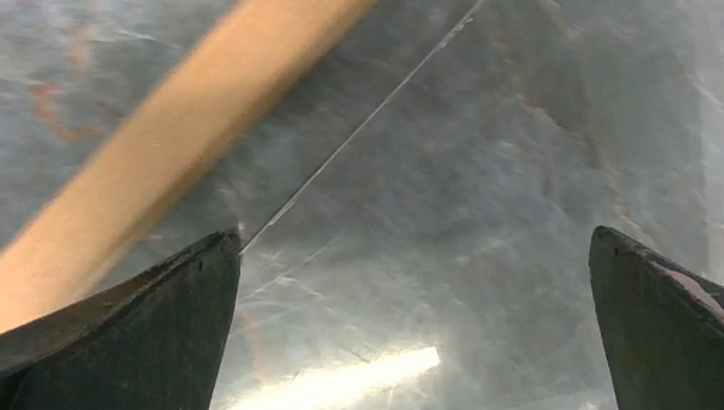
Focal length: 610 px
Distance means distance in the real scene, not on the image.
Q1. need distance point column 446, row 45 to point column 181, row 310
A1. They're about 8.0 centimetres apart.

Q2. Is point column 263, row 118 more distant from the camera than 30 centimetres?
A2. Nope

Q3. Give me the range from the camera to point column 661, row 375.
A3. It's roughly 10.2 centimetres from the lens.

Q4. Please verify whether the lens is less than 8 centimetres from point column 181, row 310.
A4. Nope

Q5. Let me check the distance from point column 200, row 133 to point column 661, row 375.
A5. They're about 10.2 centimetres apart.

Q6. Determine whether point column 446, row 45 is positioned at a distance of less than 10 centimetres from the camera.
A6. Nope

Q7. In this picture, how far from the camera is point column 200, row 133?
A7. It's roughly 13.5 centimetres from the lens.

